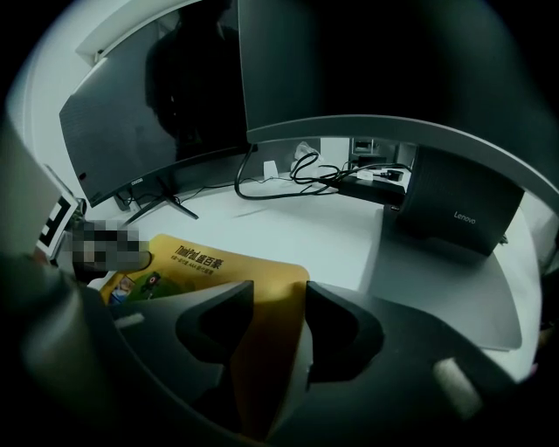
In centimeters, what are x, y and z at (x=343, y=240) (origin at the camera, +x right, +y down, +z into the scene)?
(7.8, 2.4, 15.0)

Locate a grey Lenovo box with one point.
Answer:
(453,209)

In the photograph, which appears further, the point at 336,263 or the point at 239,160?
the point at 239,160

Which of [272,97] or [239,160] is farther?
[239,160]

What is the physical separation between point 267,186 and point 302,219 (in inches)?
7.30

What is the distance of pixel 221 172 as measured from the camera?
1.137ft

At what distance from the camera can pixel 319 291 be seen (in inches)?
3.04

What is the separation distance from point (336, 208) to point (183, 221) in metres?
0.299

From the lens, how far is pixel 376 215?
0.600ft

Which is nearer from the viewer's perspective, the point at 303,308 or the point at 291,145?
the point at 303,308

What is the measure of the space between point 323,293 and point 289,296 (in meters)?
0.039

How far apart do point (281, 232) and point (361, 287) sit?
114mm

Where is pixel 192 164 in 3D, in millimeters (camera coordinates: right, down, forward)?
(-179, -115, 231)

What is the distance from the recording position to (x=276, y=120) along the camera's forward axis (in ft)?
0.369

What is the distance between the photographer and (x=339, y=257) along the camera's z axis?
5.11 inches

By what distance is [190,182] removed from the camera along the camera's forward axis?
1.124 ft

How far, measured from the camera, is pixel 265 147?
33.2cm

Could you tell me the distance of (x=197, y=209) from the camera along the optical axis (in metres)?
0.275
